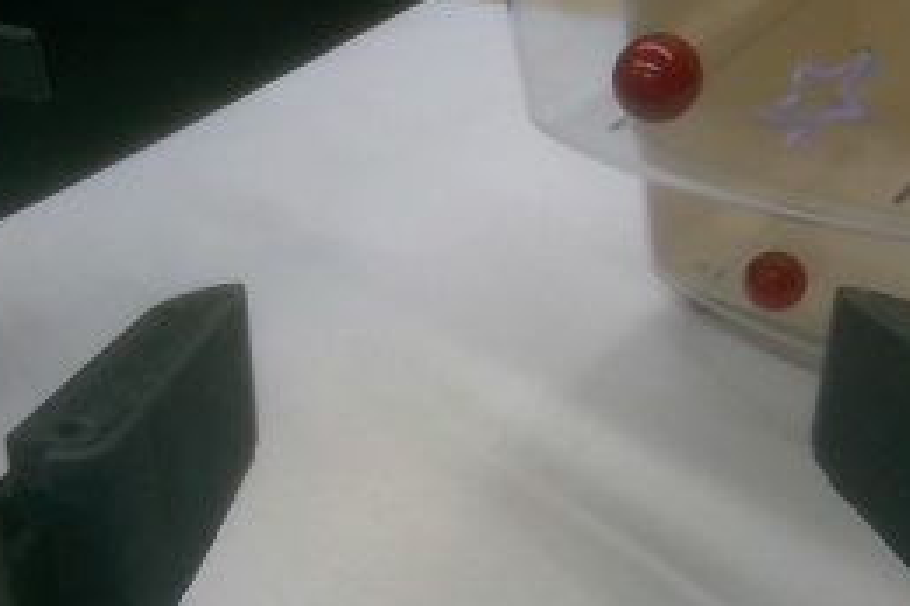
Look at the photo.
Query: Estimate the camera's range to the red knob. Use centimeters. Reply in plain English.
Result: The red knob sits about 14.5 centimetres away.
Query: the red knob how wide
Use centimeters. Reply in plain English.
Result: Probably around 1.7 centimetres.
